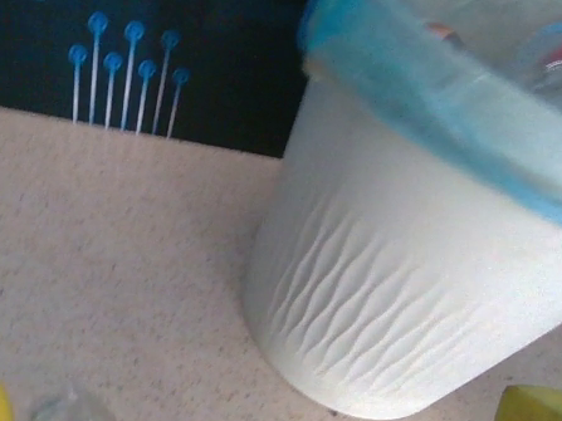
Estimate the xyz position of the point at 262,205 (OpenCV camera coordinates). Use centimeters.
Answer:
(-2.2, -0.5, 56.2)

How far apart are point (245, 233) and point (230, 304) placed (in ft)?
0.316

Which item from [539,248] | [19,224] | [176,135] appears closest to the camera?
[539,248]

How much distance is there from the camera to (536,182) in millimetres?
222

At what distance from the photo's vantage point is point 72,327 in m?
0.384

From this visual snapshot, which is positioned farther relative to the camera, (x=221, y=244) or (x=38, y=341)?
(x=221, y=244)

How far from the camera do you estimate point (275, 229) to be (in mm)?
390

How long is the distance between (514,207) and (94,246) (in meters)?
0.355

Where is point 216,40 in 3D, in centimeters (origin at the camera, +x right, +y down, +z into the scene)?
(-6.8, -17.9, 51.9)

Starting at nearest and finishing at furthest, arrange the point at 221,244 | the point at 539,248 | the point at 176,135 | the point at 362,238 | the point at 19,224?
the point at 539,248 → the point at 362,238 → the point at 19,224 → the point at 221,244 → the point at 176,135

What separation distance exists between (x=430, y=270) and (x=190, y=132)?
1.271ft

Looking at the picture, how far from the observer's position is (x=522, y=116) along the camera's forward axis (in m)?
0.214

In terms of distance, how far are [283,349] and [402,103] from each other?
0.794 ft

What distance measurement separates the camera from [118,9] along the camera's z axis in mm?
482

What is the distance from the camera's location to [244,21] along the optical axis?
50.8 cm

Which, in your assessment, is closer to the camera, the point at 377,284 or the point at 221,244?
the point at 377,284

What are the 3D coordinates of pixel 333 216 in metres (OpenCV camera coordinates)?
(0.033, 0.004, 0.315)

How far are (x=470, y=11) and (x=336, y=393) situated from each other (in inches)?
12.88

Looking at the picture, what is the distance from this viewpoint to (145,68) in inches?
20.82

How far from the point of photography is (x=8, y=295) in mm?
384

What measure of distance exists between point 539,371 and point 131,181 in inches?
18.66

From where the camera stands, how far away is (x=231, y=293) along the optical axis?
0.461 m
